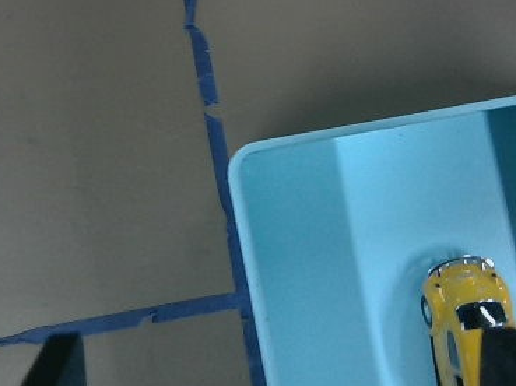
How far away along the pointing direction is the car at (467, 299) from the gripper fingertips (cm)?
Roughly 20.1 cm ahead of the tips.

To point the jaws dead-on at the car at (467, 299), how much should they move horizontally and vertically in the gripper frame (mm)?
The gripper should go 122 mm to the right and 72 mm down.

